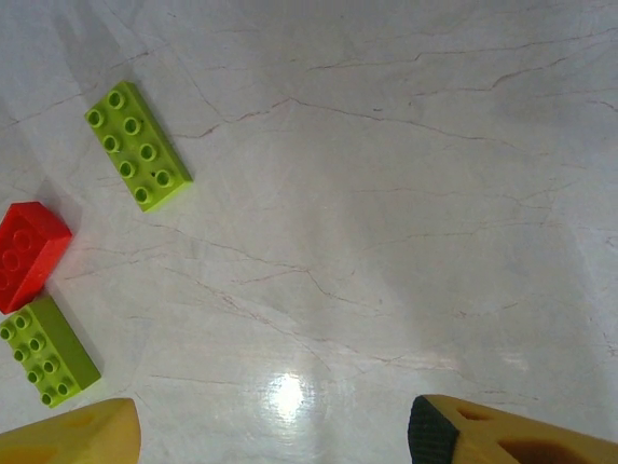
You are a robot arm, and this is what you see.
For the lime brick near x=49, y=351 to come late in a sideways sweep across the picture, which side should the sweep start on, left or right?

Right

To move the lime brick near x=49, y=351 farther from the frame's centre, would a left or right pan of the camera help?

Right

